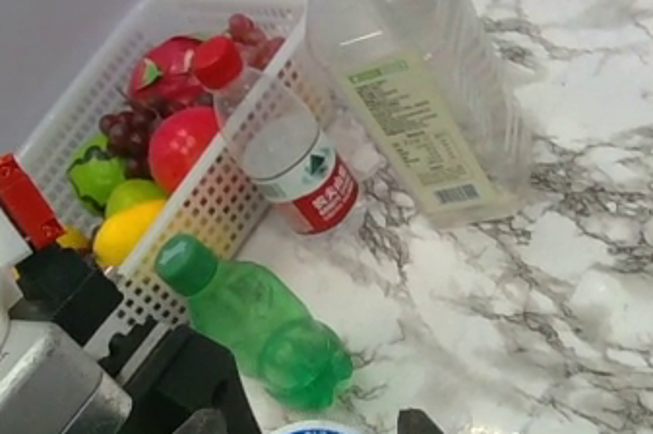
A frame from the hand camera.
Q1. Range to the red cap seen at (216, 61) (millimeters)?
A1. Close to 471 mm.

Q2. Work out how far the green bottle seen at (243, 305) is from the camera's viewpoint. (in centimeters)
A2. 44.4 cm.

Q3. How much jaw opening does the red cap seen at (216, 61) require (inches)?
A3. Best guess: 1.2 in.

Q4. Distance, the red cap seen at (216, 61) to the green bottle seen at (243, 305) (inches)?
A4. Estimated: 6.1 in.

